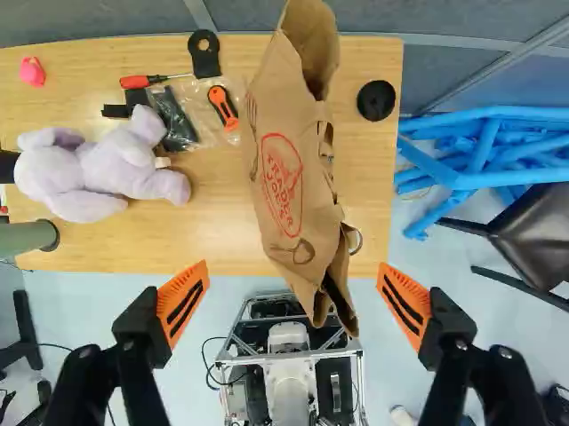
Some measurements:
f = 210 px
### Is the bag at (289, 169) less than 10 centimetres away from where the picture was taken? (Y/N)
N

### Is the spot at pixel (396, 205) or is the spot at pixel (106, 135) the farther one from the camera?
spot at pixel (396, 205)

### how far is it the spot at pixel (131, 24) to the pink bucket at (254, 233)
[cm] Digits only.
Not found

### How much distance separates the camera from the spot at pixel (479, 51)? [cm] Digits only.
58.3

